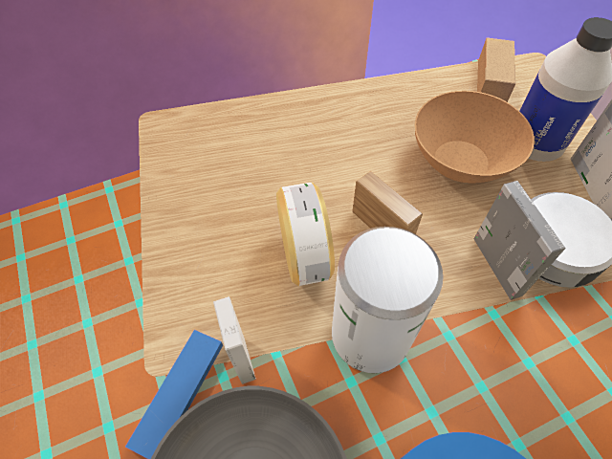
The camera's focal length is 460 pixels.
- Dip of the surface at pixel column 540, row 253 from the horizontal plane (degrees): 90 deg
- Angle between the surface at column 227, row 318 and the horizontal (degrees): 0 deg
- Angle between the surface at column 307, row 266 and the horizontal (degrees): 69 deg
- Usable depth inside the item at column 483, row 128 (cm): 4.4 centimeters
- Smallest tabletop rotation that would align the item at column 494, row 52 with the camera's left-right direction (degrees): 77 deg
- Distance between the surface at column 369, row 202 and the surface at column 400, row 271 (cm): 14.3 centimeters
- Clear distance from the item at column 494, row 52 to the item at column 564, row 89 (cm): 2.7 centimeters
